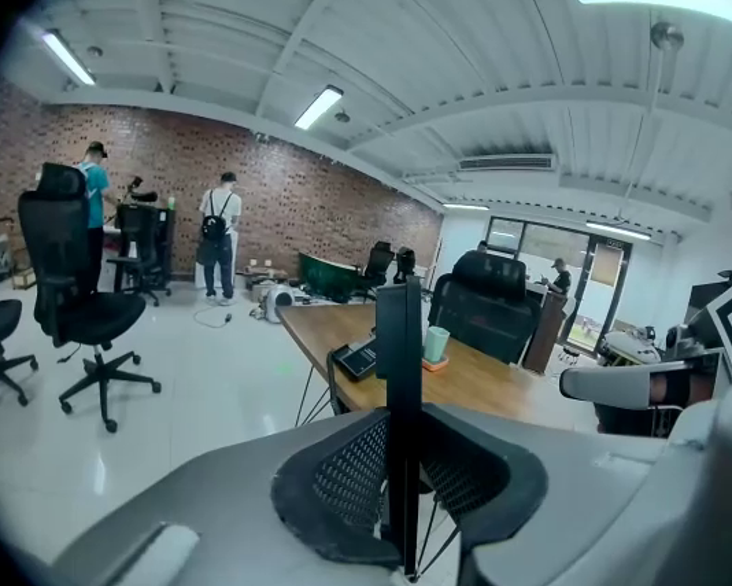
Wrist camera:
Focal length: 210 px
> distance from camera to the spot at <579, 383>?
0.11 metres.
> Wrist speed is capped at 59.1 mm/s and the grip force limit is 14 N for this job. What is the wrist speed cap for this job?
59.1 mm/s
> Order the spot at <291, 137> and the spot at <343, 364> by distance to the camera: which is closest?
The spot at <343, 364>.
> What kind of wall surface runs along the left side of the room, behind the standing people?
It is a brick wall.
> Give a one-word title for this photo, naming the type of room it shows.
Office
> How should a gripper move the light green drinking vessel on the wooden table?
Grip gently and keep it upright.
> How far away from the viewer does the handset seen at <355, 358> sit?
0.48 metres.
